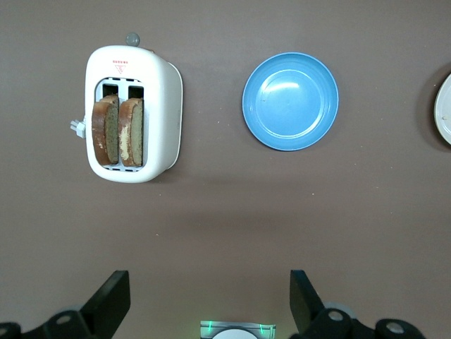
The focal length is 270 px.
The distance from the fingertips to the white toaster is 34.1 cm.
